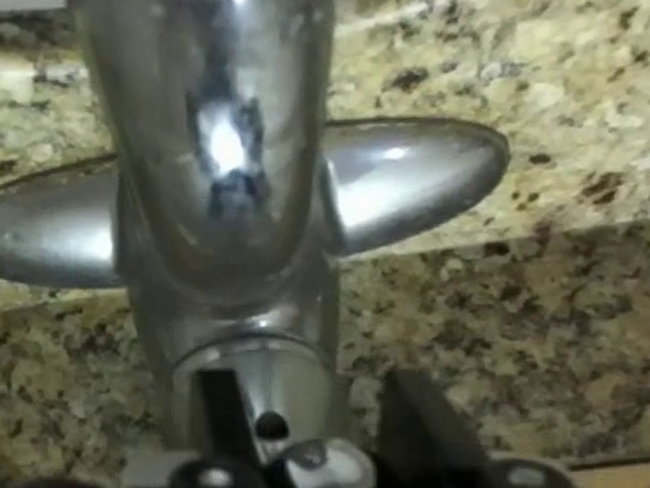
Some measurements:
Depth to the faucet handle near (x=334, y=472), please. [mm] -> 163 mm.
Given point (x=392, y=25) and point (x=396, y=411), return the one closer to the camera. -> Point (x=396, y=411).
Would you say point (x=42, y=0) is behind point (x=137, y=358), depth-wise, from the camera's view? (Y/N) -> N.
